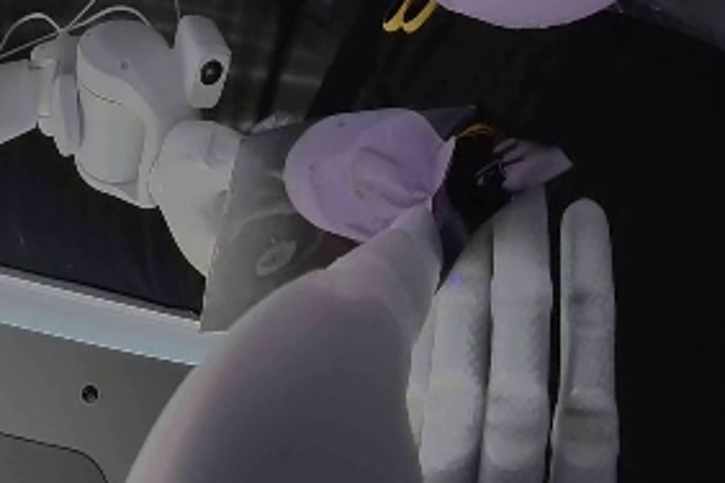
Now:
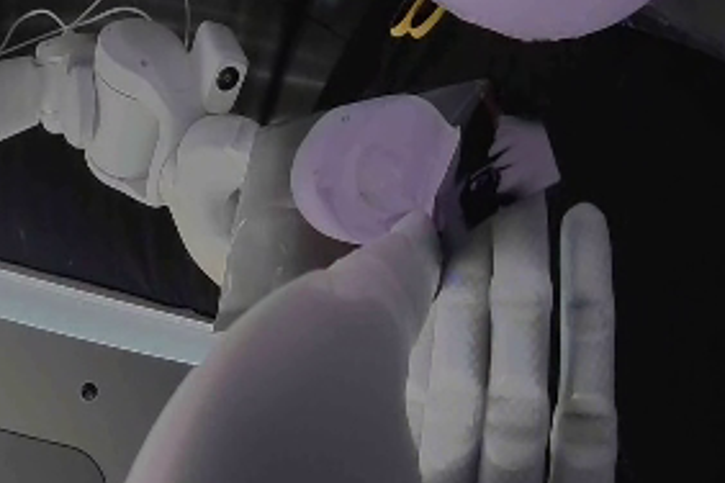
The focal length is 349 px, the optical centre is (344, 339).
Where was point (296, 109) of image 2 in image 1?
[293, 107]
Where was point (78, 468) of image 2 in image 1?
[79, 471]
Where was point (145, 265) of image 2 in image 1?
[144, 267]
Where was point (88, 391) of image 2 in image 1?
[89, 394]
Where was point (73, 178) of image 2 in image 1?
[71, 181]
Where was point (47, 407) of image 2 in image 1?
[48, 410]
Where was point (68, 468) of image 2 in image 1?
[69, 471]
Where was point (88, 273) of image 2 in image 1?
[87, 276]
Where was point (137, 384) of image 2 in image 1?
[137, 385]
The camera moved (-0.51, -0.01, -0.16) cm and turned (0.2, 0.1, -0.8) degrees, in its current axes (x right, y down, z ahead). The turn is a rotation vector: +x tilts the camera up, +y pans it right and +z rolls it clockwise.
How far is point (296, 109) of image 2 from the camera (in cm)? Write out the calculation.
Match in image 1: (293, 107)
Lens distortion: too large to triangulate
Depth by eye: about 106.6 cm
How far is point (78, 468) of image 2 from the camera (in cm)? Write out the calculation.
Match in image 1: (79, 471)
Lens distortion: too large to triangulate
Depth by eye: about 107.9 cm
